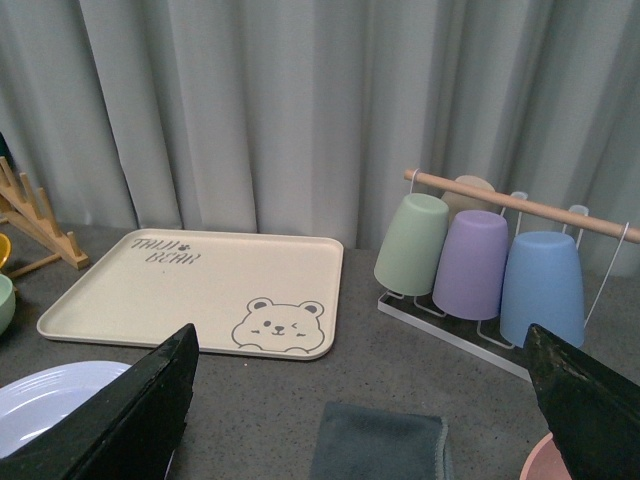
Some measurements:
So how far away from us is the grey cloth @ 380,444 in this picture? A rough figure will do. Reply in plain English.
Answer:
Approximately 0.36 meters.
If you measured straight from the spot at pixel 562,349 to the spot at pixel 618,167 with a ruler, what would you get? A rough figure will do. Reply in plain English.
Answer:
Around 0.66 meters, point to point.
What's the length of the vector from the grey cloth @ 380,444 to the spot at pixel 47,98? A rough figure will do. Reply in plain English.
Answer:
Roughly 0.68 meters in a straight line.
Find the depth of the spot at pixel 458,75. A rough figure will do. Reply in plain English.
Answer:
0.59 meters.
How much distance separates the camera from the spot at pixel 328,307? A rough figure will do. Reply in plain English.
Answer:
It's about 0.55 meters away.
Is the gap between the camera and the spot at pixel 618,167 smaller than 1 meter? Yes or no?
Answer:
yes
